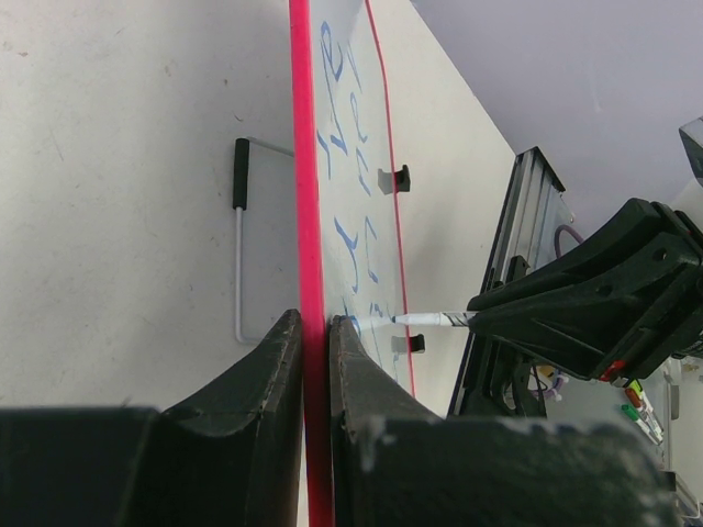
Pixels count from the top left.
Between point (484, 382) and point (34, 334), the object deeper in the scene is point (484, 382).
Between point (455, 388) and point (12, 101), the lens is nearest to point (12, 101).
The depth of point (405, 141) is 49.4cm.
The distance between the lens and point (233, 397) is 8.0cm.
The Euclidean distance from point (455, 388) to point (233, 397) measures 41.8cm.
The camera is separated from point (55, 322) by 24.1cm.
